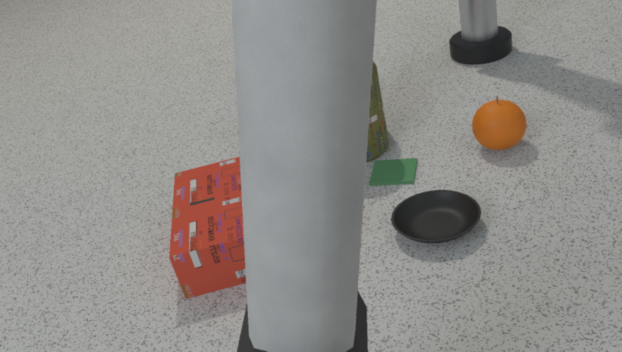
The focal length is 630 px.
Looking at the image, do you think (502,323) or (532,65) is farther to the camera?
(532,65)

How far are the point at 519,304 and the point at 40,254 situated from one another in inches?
24.65

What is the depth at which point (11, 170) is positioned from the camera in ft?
3.721

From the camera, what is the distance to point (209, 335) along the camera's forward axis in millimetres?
654

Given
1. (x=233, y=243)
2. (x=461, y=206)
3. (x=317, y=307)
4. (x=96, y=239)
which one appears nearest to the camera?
(x=317, y=307)

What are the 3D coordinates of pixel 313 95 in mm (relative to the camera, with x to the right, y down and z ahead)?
(1, -33, 261)

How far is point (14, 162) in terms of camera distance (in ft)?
3.818

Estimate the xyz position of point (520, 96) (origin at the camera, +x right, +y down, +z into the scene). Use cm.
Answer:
(32.4, -12.3, 97.4)

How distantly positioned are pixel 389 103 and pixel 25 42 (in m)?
1.425

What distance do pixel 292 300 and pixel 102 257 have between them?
573 millimetres

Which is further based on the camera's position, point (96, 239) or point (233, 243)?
point (96, 239)

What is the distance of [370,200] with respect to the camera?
810mm

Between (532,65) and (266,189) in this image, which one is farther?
(532,65)

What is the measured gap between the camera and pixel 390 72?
116.5 centimetres

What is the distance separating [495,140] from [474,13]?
0.356 m

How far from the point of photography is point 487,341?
1.876 feet

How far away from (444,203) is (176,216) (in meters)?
0.321

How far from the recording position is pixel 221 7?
1.854 metres

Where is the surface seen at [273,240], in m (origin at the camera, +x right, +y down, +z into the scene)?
(-0.018, 0.031, 0.303)

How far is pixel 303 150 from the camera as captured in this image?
27.4 cm

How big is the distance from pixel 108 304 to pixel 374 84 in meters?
0.437

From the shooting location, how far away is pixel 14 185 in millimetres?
1077

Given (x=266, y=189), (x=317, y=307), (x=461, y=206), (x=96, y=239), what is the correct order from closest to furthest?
1. (x=266, y=189)
2. (x=317, y=307)
3. (x=461, y=206)
4. (x=96, y=239)
